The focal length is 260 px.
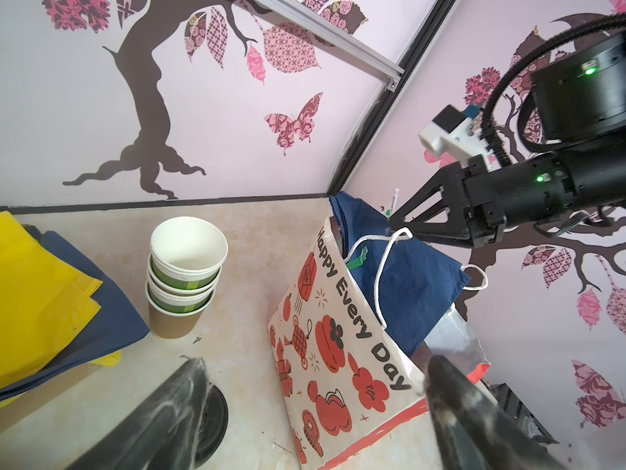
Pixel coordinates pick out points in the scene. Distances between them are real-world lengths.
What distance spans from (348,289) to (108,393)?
12.65 inches

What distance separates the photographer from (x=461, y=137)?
281 mm

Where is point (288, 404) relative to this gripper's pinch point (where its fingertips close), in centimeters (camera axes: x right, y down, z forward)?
(-3.5, 18.1, 29.3)

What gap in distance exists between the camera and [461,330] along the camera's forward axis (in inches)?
12.64

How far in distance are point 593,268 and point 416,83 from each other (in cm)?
59.4

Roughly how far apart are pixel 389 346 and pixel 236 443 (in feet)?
0.87

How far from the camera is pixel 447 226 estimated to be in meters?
0.25

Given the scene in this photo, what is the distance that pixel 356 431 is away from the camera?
0.28 meters

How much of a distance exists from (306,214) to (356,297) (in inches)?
21.77

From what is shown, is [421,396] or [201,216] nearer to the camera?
[421,396]

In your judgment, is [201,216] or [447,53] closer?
[201,216]

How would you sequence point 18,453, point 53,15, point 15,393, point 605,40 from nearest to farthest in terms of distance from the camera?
point 605,40
point 15,393
point 18,453
point 53,15

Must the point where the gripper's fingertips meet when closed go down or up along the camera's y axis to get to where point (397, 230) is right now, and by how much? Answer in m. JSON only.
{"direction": "up", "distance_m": 0.052}

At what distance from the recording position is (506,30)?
59.3 cm

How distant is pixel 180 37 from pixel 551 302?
2.986ft

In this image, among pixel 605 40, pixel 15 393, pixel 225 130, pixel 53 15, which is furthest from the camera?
pixel 225 130

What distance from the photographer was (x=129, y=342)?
31.5 centimetres

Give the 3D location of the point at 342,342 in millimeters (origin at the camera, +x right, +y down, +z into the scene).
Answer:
(32, 107, 286)

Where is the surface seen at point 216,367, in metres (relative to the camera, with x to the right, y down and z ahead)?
(-0.147, 0.188, 0.410)

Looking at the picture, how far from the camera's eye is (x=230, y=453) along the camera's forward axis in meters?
0.35

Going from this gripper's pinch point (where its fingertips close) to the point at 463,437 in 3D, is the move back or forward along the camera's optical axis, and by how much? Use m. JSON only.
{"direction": "back", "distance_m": 0.018}

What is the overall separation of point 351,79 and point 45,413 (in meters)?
0.82

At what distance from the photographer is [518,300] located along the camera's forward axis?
0.65 metres

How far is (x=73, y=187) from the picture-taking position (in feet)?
1.58

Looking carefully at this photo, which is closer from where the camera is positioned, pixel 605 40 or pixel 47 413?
pixel 605 40

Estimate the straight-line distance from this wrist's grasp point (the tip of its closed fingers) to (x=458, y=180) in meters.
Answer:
0.22

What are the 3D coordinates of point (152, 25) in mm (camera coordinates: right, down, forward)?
(-252, -306, 398)
